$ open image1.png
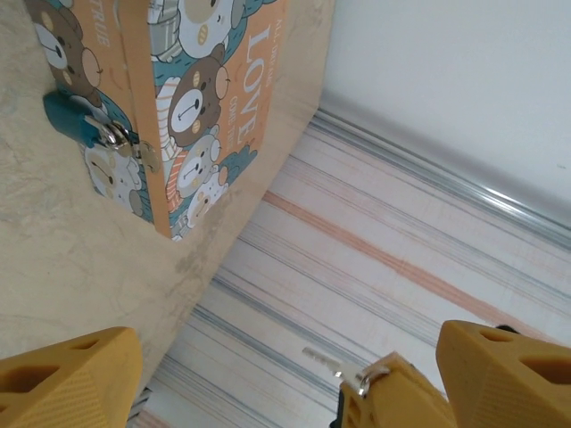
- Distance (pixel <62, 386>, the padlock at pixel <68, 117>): 6 in
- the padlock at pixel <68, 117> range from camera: 7 in
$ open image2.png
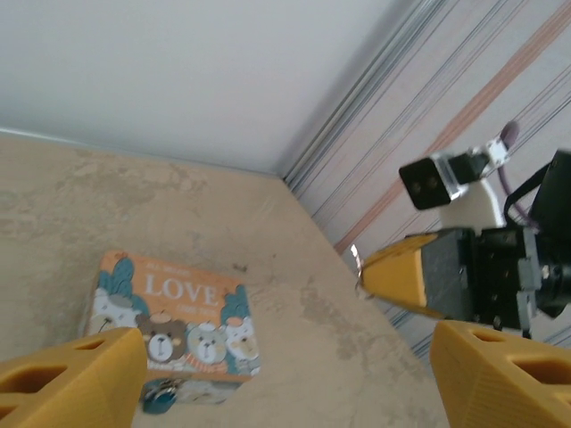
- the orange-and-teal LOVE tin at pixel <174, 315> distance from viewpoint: 14 in
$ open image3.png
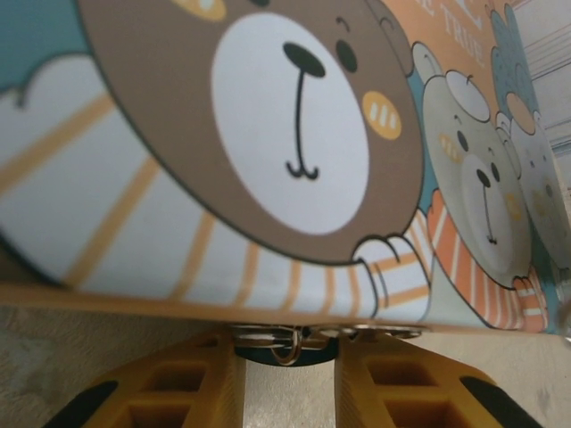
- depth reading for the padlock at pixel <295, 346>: 3 in
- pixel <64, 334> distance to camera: 3 in
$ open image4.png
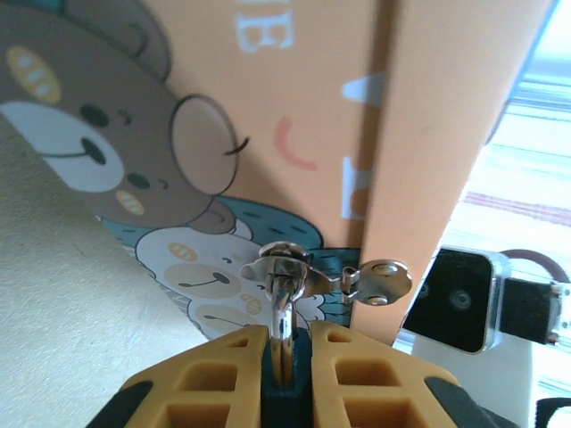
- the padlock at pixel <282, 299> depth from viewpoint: 3 in
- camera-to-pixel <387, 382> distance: 3 in
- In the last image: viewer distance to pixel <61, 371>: 5 in
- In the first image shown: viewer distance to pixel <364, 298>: 30 in
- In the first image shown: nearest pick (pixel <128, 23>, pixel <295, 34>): pixel <128, 23>
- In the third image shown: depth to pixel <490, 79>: 3 in
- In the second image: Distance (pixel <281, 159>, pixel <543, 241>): 32 in
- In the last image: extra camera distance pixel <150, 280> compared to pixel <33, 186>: 2 in
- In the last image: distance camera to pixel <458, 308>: 6 in
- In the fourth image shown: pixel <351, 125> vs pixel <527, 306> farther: pixel <527, 306>
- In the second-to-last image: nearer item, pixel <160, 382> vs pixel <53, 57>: pixel <53, 57>
